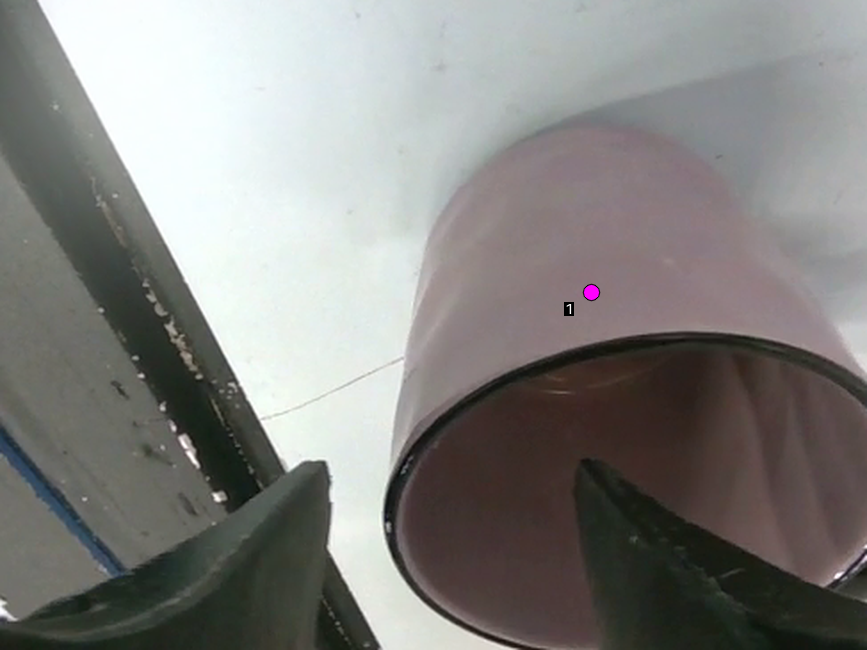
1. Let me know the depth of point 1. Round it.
10 cm
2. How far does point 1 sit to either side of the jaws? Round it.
Right: 2 cm
